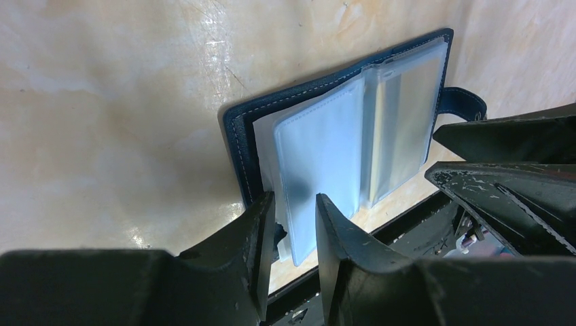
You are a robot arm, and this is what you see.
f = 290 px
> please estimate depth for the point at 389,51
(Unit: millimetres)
159
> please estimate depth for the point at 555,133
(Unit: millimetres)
169
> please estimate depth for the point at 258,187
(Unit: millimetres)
142
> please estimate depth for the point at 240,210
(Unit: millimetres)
148
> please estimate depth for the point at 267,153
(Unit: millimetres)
129
